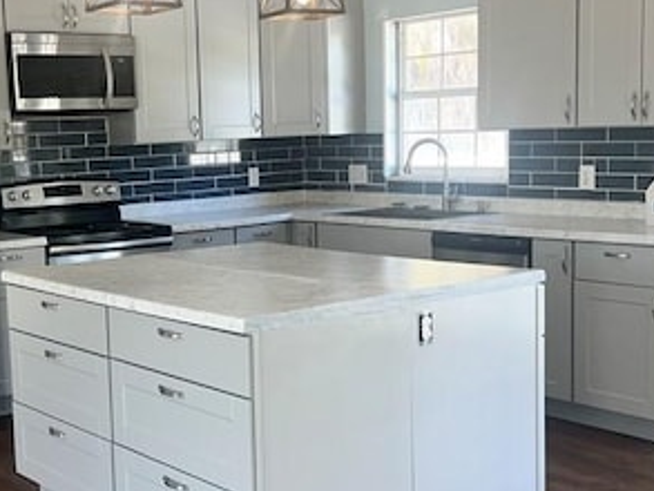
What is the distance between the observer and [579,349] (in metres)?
4.80

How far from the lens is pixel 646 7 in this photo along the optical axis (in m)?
4.73

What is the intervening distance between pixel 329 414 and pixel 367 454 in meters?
0.20

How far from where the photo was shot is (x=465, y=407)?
3.31 metres

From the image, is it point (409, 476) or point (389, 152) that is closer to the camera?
point (409, 476)

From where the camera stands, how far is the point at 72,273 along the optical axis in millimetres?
3624

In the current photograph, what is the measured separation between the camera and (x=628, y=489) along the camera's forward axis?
4060 millimetres

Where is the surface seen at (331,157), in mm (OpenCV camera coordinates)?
(21, -565, 6775)

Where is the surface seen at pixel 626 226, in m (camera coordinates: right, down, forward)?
(1.32, -0.08, 4.87)

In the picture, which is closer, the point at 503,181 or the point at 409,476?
the point at 409,476

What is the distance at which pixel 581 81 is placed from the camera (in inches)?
197

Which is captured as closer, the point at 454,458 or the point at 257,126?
the point at 454,458

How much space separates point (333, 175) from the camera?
22.2 feet

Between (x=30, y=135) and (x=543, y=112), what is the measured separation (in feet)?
8.81

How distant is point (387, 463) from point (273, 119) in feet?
11.4

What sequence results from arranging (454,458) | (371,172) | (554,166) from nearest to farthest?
(454,458), (554,166), (371,172)

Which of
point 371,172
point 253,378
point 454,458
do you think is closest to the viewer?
point 253,378

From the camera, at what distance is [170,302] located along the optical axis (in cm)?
299

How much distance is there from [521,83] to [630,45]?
593 mm

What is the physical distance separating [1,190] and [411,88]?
247 centimetres

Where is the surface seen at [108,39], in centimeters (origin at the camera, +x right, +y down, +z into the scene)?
(-116, -110, 547)

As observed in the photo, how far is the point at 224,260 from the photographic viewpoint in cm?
388

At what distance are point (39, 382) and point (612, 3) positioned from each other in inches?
119
